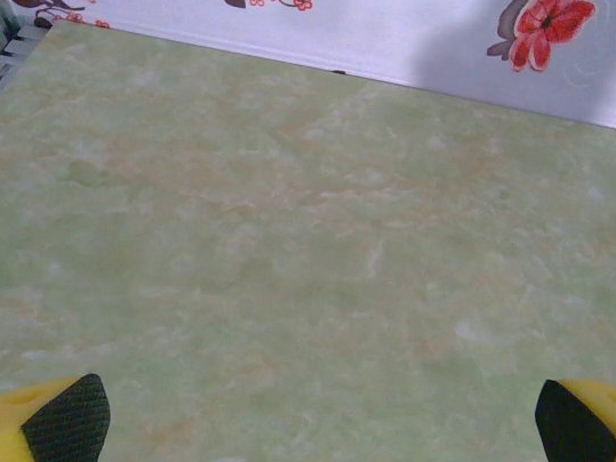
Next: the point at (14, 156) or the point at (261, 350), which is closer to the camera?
the point at (261, 350)
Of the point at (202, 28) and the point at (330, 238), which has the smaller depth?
the point at (330, 238)
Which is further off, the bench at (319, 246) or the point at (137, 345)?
the bench at (319, 246)
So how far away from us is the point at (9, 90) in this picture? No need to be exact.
46 centimetres
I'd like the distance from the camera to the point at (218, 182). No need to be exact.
43 centimetres
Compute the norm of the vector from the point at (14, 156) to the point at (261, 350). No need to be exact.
30 centimetres
